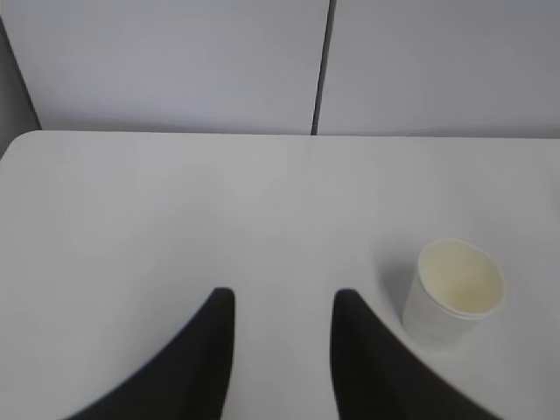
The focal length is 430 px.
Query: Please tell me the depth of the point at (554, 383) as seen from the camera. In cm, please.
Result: The distance between the lens and the point at (554, 383) is 38.3 centimeters.
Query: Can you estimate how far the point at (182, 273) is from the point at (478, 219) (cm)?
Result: Measured in 3D, the distance from the point at (478, 219) to the point at (182, 273) is 35.1 centimeters.
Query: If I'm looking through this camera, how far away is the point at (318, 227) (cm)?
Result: The distance from the camera to the point at (318, 227) is 50.1 centimeters.
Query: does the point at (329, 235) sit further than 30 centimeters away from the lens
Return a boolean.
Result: True
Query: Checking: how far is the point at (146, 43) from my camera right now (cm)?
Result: The distance from the camera to the point at (146, 43) is 52.7 centimeters.
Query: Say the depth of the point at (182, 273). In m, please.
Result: The estimated depth of the point at (182, 273) from the camera is 0.448 meters.
